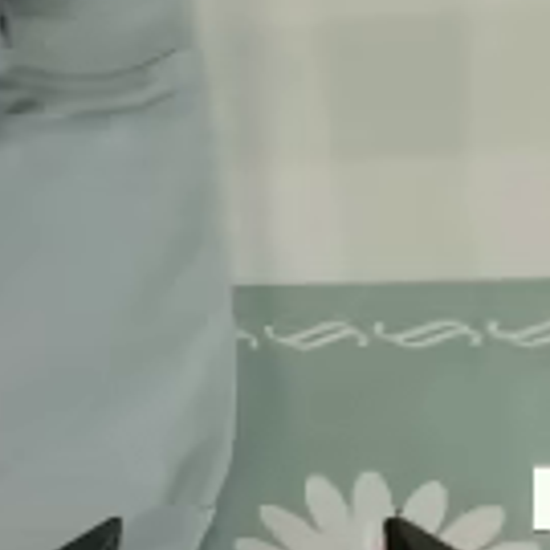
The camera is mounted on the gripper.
| viewer distance to the surface at x=112, y=91 (cm) | 29.3 |
| the surface at x=42, y=160 → the surface at x=18, y=421 length (cm) | 11.0 |
| the surface at x=283, y=417 depth estimate (cm) | 34.0 |
| the surface at x=18, y=421 distance to camera (cm) | 35.8 |
| depth reading for the surface at x=156, y=209 (cm) | 30.9 |
| range to the surface at x=356, y=103 (cm) | 28.6 |
